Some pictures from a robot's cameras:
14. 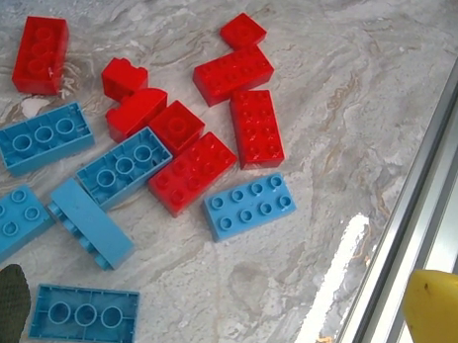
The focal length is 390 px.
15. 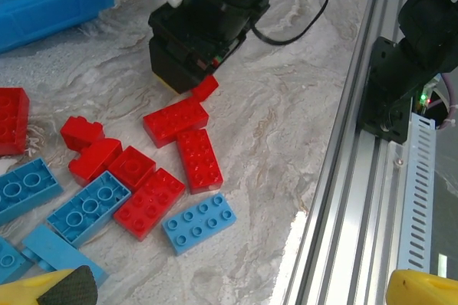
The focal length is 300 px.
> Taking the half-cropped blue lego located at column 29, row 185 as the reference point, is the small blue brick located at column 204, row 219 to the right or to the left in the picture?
Right
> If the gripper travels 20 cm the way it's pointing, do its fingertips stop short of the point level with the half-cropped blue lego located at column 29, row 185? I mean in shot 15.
No
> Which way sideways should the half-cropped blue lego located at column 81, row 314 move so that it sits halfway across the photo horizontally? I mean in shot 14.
Right
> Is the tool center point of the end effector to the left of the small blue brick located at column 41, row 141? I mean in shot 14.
No
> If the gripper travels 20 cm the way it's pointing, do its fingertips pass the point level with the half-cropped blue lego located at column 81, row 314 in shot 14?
Yes
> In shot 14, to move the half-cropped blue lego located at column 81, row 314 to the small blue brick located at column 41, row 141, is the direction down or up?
Up
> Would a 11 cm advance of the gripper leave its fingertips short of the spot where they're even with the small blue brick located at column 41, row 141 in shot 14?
Yes
